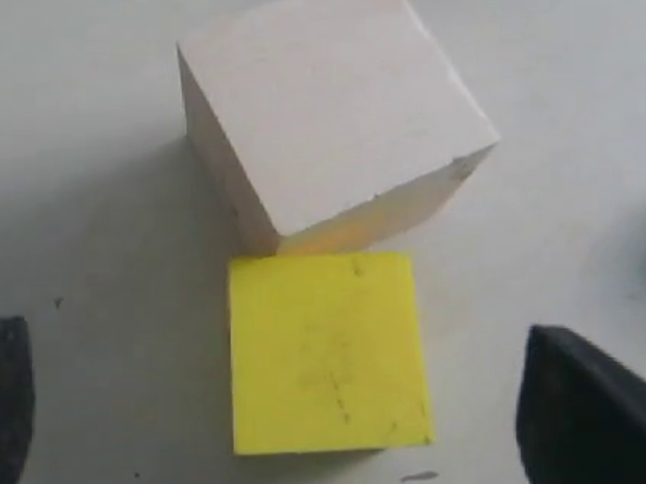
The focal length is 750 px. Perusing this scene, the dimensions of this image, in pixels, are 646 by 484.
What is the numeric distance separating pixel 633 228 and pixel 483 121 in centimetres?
12.0

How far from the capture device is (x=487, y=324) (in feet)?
1.011

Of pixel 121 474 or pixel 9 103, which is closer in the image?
pixel 121 474

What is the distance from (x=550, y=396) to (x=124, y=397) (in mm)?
202

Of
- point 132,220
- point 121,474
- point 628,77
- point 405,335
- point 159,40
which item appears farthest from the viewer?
point 628,77

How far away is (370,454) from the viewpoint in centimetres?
28.8

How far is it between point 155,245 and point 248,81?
90 millimetres

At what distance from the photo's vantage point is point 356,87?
24.4 centimetres

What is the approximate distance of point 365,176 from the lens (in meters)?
0.235

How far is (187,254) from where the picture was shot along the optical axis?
0.299 m

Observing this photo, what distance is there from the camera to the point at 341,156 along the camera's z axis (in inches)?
9.26

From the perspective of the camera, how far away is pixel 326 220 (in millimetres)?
231

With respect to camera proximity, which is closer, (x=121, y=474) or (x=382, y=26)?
(x=382, y=26)

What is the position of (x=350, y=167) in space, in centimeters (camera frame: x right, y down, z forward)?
(0.9, -2.3, 23.5)

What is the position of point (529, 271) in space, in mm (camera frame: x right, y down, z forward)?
(84, 11, 317)

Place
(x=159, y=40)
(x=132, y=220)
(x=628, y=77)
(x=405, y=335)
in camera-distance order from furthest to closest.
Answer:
(x=628, y=77) > (x=159, y=40) > (x=132, y=220) > (x=405, y=335)

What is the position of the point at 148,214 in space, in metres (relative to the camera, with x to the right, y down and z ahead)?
(-0.071, -0.011, 0.302)

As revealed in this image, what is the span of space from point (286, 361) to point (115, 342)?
0.284 ft

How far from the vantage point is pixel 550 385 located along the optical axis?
113 millimetres

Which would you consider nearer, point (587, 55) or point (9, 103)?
point (9, 103)

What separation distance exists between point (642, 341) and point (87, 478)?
219 mm

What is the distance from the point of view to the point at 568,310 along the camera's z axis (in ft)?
1.033

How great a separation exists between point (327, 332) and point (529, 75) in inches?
6.99
